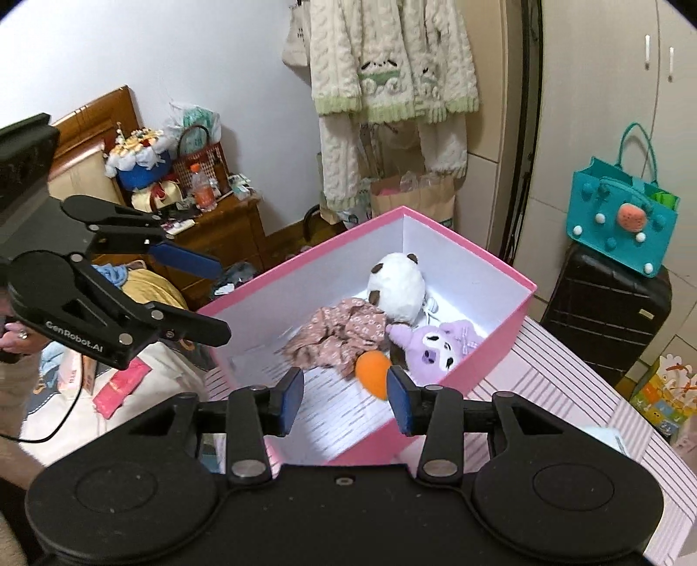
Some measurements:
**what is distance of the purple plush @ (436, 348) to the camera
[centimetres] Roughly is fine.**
~33cm

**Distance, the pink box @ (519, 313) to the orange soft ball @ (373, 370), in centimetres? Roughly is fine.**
~16cm

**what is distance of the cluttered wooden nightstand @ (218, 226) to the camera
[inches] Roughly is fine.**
~41in

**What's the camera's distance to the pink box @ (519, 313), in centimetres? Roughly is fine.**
~28cm

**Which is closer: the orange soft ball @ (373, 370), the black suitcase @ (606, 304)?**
The orange soft ball

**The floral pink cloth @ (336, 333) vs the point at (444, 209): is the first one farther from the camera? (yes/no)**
No

